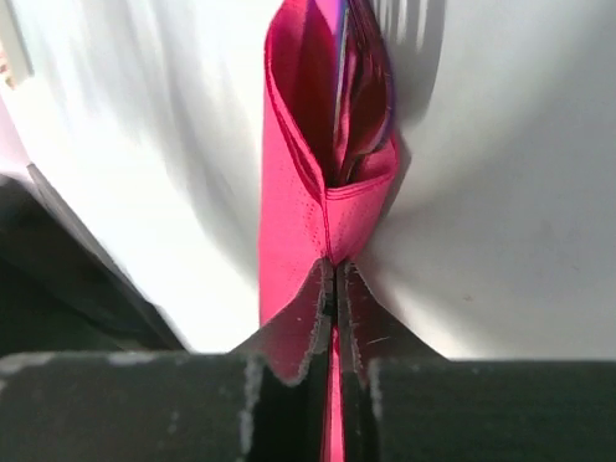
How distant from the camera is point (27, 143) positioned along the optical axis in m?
0.625

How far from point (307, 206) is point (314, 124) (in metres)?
0.024

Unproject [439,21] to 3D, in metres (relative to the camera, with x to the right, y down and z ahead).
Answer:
(0.027, -0.043, 0.097)

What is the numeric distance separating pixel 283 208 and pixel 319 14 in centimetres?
5.9

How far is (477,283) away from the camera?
0.122 meters

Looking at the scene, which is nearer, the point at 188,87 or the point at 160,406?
the point at 160,406

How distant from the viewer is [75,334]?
0.206m

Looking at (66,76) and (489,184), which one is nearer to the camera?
(489,184)

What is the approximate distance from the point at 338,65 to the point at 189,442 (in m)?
0.099

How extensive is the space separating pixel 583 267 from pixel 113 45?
0.776ft

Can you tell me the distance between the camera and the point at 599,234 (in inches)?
3.54

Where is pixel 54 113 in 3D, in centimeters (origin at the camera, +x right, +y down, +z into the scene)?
(-21.5, -10.0, 42.2)

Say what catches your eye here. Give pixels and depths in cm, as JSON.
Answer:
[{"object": "paper napkin", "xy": [292, 209], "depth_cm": 14.8}, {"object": "purple utensil", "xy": [335, 22], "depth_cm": 11.1}]

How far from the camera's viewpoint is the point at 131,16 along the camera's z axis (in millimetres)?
214

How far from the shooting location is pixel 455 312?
13.4 centimetres

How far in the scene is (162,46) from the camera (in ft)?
0.667

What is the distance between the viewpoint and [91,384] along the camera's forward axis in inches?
1.36

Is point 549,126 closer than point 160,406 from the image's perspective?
No
